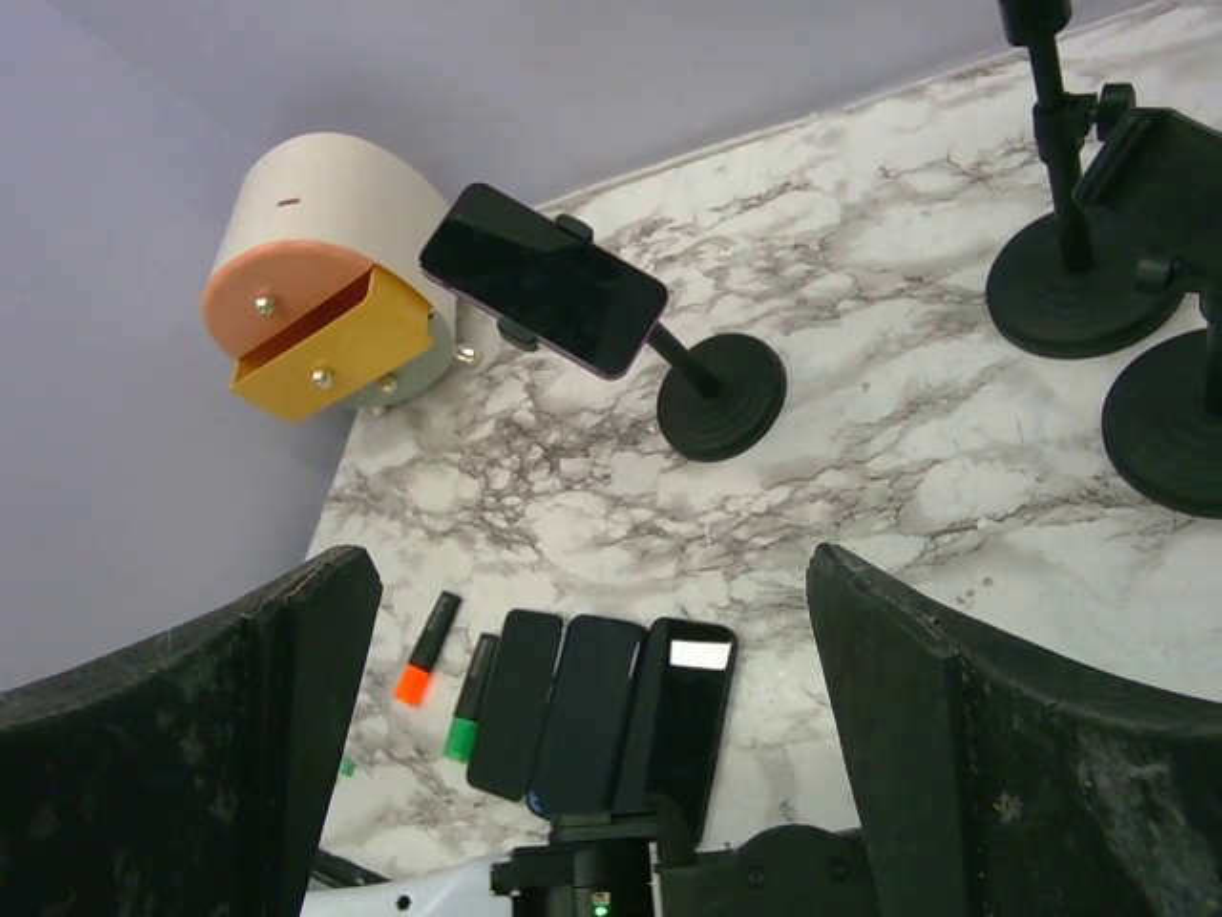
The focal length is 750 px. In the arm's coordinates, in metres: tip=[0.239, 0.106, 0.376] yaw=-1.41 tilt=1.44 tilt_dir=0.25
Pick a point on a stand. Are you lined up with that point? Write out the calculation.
Stand: pixel (1062, 300)
Spot straight below the gripper: (979, 777)
Gap right in the picture: about 0.119 m
Gap up in the picture: about 0.268 m
Picture right, in the arm's axes = (cos(yaw), sin(yaw)) = (cos(-1.41), sin(-1.41)) = (0.160, -0.987)
Picture up, in the arm's axes = (-sin(yaw), cos(yaw)) = (0.987, 0.160)
Move = gap right * picture right + gap up * picture up = 0.119 * (0.160, -0.987) + 0.268 * (0.987, 0.160) = (0.284, -0.075) m
Target = tip + move = (0.239, 0.106) + (0.284, -0.075) = (0.523, 0.031) m
Length of the move = sqrt(0.284^2 + (-0.075)^2) = 0.294 m
Lined up (within 0.02 m)? 0.294 >= 0.02, so no
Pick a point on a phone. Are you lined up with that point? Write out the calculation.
Phone: pixel (499, 253)
Spot straight below the gripper: (979, 777)
Gap right in the picture: about -0.160 m
Gap up in the picture: about 0.286 m
Picture right, in the arm's axes = (cos(yaw), sin(yaw)) = (cos(-1.41), sin(-1.41)) = (0.160, -0.987)
Picture up, in the arm's axes = (-sin(yaw), cos(yaw)) = (0.987, 0.160)
Move = gap right * picture right + gap up * picture up = -0.160 * (0.160, -0.987) + 0.286 * (0.987, 0.160) = (0.257, 0.204) m
Target = tip + move = (0.239, 0.106) + (0.257, 0.204) = (0.496, 0.310) m
Length of the move = sqrt(0.257^2 + 0.204^2) = 0.328 m
Lined up (within 0.02 m)? 0.328 >= 0.02, so no
